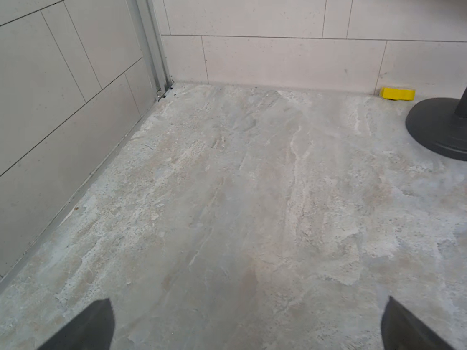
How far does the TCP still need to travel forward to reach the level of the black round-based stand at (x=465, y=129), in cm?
~25.1 centimeters
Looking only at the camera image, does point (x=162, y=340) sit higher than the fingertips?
No
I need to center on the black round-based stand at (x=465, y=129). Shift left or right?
Right
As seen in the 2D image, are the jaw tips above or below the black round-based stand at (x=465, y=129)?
Below
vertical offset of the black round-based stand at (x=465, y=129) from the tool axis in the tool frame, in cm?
4.9 centimeters down
